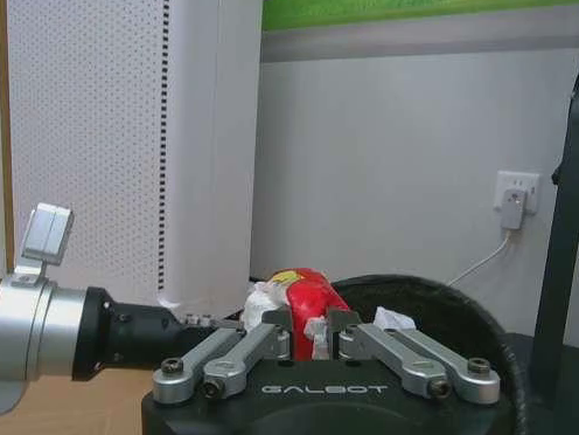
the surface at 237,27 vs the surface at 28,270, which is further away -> The surface at 237,27
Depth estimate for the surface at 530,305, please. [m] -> ~1.004 meters
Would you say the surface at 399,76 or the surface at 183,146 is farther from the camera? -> The surface at 399,76
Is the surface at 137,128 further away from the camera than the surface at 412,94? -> No
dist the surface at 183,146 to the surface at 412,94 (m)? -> ~0.562 meters
